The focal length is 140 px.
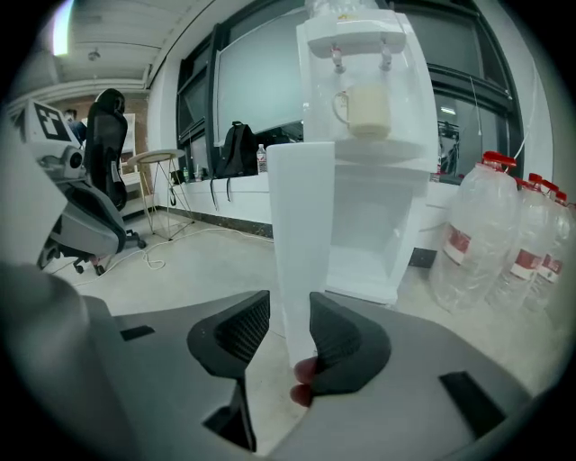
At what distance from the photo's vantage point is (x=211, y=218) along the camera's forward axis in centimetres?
111.9

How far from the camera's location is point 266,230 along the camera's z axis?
838mm

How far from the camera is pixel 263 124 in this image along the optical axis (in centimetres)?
98.4

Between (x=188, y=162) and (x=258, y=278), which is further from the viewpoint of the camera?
(x=188, y=162)

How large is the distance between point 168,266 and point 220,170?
2.612ft

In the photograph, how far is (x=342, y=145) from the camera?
241 mm

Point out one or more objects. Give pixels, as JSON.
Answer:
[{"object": "office chair", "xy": [100, 181]}, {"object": "white water dispenser", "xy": [373, 136]}]

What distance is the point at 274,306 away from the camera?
39.0 cm

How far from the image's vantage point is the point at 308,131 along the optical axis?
28.2 centimetres

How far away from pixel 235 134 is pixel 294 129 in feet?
1.56

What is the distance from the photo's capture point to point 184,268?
0.56 meters

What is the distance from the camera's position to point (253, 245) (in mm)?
773

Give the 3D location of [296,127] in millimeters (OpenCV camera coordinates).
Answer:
(57, -742, 906)

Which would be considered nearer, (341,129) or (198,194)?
(341,129)

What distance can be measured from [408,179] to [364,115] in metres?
0.16

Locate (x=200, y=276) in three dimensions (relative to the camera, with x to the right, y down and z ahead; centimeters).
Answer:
(-38.6, 22.5, 51.2)

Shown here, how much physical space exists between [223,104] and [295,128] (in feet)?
3.07

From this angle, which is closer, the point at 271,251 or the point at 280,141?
the point at 271,251
